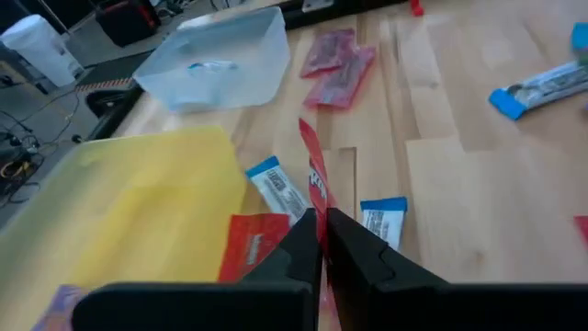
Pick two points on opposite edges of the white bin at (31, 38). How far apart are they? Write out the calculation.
Actual span ≈ 41.3 cm
Edges: (32, 64), (56, 33)
Span in pixels = √((56 − 32)² + (64 − 33)²) = 39 px
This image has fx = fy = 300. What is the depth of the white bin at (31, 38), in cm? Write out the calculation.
Depth = focal length × actual span / span in pixels = 300 × 41.3 / 39 = 317.7 cm
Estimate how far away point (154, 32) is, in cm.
354.4
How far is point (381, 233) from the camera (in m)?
0.206
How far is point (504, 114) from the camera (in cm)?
25.1
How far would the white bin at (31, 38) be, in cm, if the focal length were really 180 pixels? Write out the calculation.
Depth = focal length × actual span / span in pixels = 180 × 41.3 / 39 = 190.6 cm
